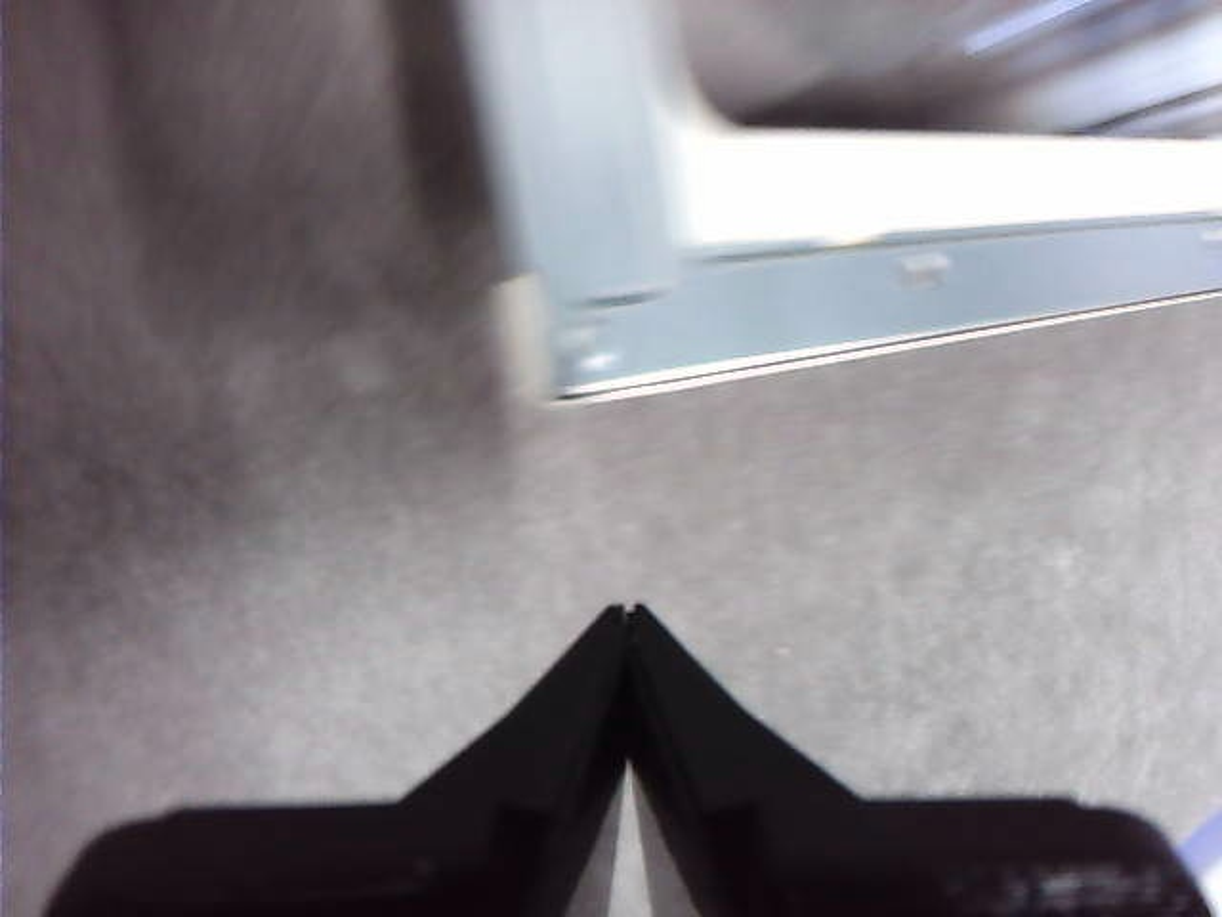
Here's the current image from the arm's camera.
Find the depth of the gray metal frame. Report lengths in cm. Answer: 11.9
